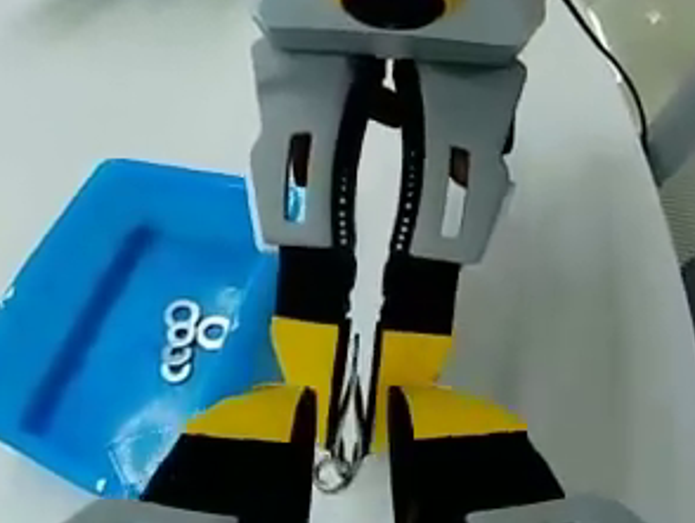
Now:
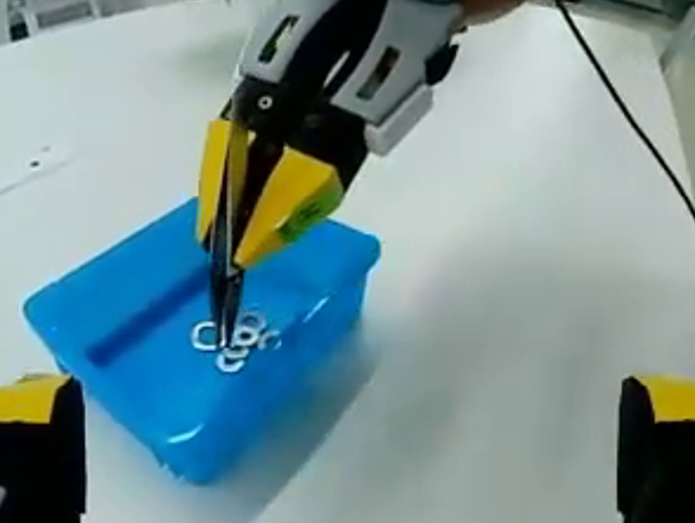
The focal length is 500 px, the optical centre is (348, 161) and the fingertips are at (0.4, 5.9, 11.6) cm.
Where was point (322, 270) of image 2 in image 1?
[237, 228]
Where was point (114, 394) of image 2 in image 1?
[58, 453]
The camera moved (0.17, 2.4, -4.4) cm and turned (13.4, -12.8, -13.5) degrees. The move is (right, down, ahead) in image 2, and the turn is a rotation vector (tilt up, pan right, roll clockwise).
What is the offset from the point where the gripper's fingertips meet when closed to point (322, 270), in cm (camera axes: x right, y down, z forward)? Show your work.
In image 1: (237, 228)
Lens distortion: small
Corrected for the turn = (237, 228) rotated by (-13.4, 12.8, 13.5) degrees = (320, 333)
Disparity in y = 333 - 270 = 63 px
Pixels from centre = 333 - 161 = 172 px
Depth = (focal length × move down - pixels from centre × move ahead) / disparity = (500 × 2.4 - 172 × (-4.4)) / 63 = (1200 - (-756.8)) / 63 = 1956.8 / 63 = 31.1 cm
Right of the camera = (x - centre x) × depth / focal length = (322 - 348) × 31.1 / 500 = -1.6 cm
Down from the camera = (y - centre y) × depth / focal length = (270 - 161) × 31.1 / 500 = 6.8 cm
Offset = (right, down, depth) - fingertips = (-1.6, 6.8, 31.1) - (0.4, 5.9, 11.6) = (-2.0, 0.9, 19.5) cm
Is that point where the fingertips would close? no
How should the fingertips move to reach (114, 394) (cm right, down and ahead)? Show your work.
In image 1: (58, 453)
Lens distortion: too large to triangulate
Estimated depth ≈ 17.3 cm
Right of the camera ≈ -9.6 cm
Down from the camera ≈ 9.5 cm
Offset = (right, down, depth) - fingertips = (-9.6, 9.5, 17.3) - (0.4, 5.9, 11.6) = (-10.0, 3.6, 5.7) cm
Is that point where the fingertips would close? no
